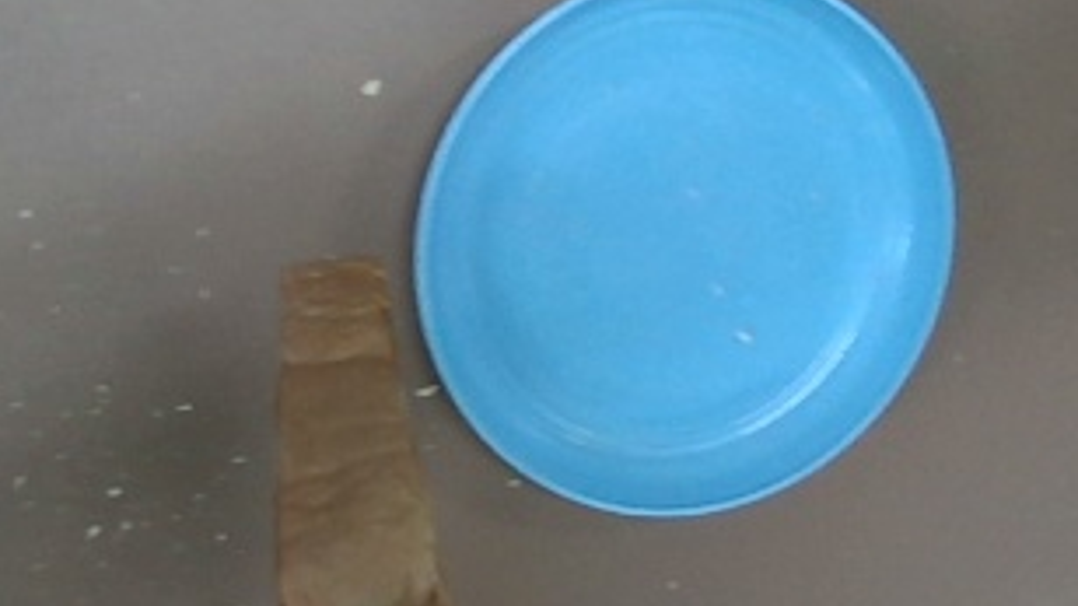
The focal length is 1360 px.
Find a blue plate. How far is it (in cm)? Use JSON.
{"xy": [680, 232], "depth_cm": 49.7}
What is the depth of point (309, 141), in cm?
46.7
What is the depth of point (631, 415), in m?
0.514
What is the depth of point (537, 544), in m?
0.533
